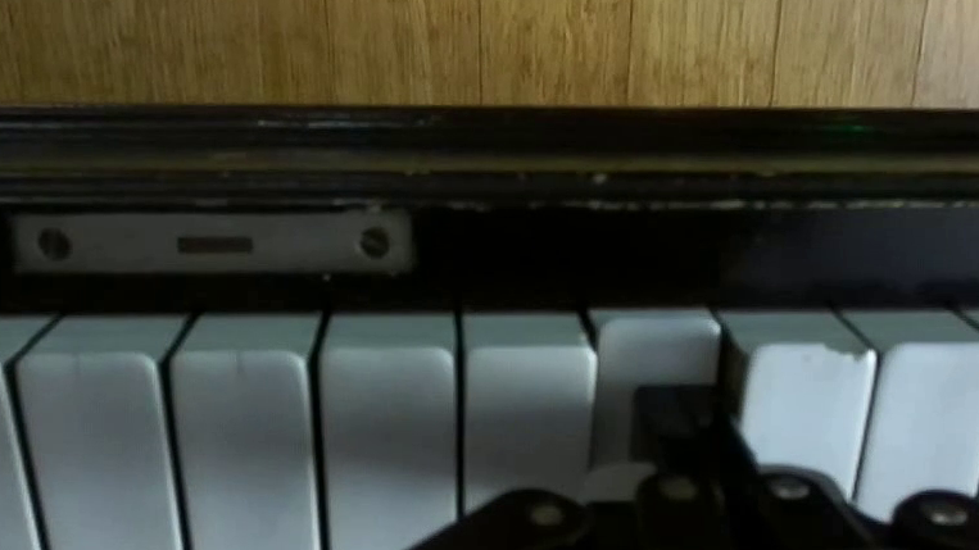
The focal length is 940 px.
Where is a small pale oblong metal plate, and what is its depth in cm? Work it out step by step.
Pixel: (68, 242)
Edges: (13, 243), (412, 241)
Size in pixels = √((412 − 13)² + (243 − 241)²) = 399 px
Actual size ≈ 6.8 cm
Depth = focal length × actual size / size in pixels = 940 × 6.8 / 399 = 16.0 cm
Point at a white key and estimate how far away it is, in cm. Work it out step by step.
Pixel: (86, 375)
Edges: (42, 522), (179, 517)
Size in pixels = √((179 − 42)² + (522 − 517)²) = 137 px
Actual size ≈ 2.3 cm
Depth = focal length × actual size / size in pixels = 940 × 2.3 / 137 = 15.8 cm
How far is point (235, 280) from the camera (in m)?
0.167
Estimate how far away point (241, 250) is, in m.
0.165
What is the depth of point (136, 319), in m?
0.166
